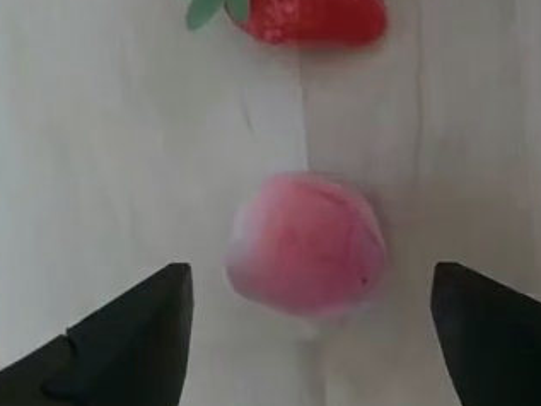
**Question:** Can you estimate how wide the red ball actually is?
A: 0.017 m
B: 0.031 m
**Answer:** B

